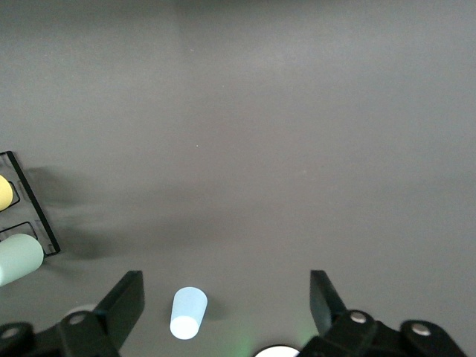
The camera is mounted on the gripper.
If you measured straight from the blue cup at column 187, row 312 to the holder at column 30, row 204 with a ruler, what would you get in centimeters? Return JSON.
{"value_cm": 38.7}
width check, the blue cup vs 5cm: is it wider
Return JSON.
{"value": true}
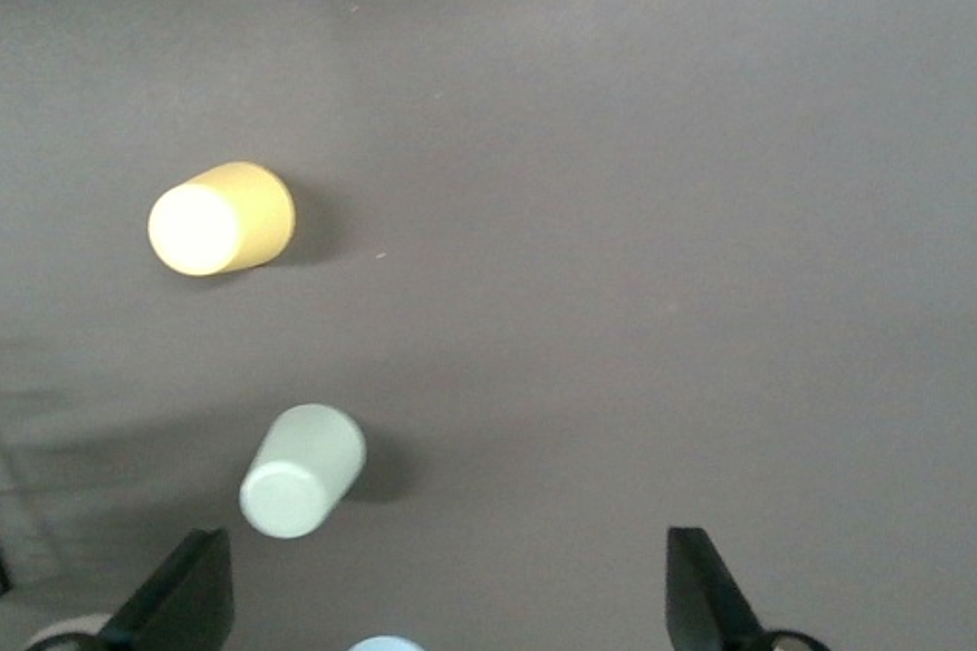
If you measured straight from the grey-green cup at column 300, row 471 to the yellow cup at column 221, row 219 with a ruler, what would you get in centimeters? Return JSON.
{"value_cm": 17.2}
width check, the yellow cup at column 221, row 219 vs 4.5cm: is it wider
Return JSON.
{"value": true}
